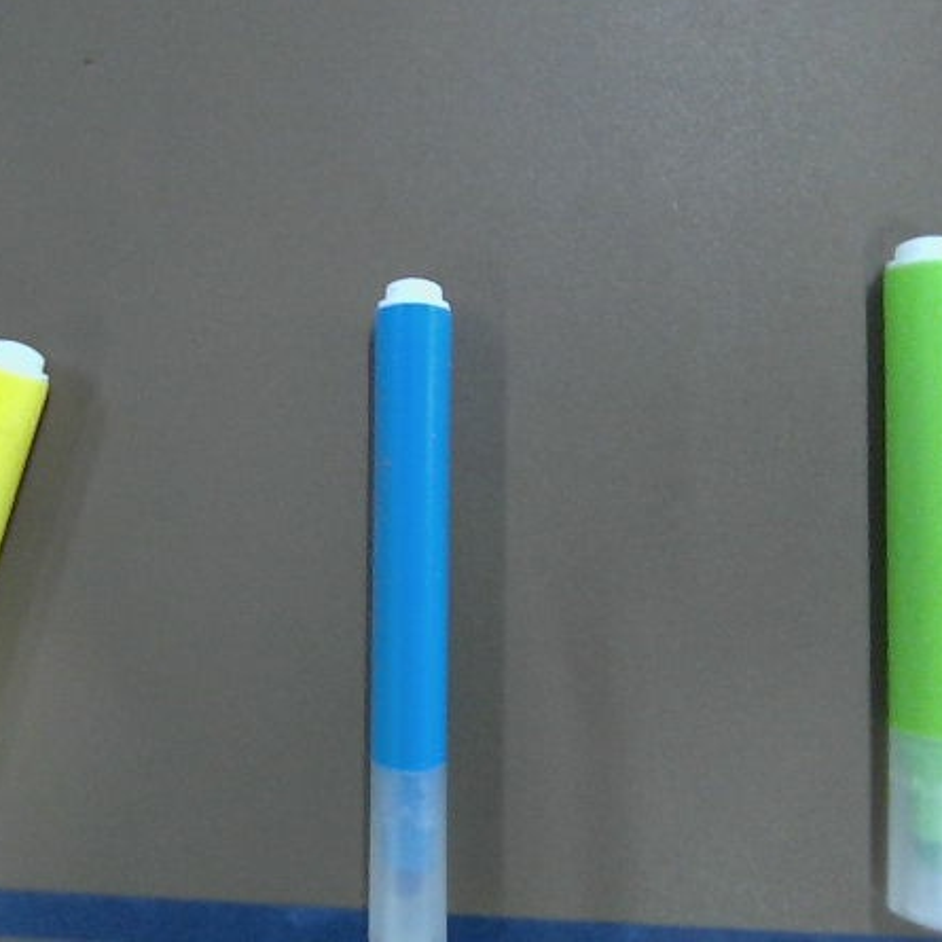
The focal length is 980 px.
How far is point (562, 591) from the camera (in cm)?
20.6
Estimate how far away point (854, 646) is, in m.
0.20
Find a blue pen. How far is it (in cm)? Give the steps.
Pixel: (413, 343)
Endpoints: (374, 609), (448, 610)
Apparent size = √((448 - 374)² + (610 - 609)²) = 74 px
True size ≈ 1.5 cm
Depth = focal length · true size / apparent size = 980 · 1.5 / 74 = 19.9 cm
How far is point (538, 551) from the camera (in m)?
0.21
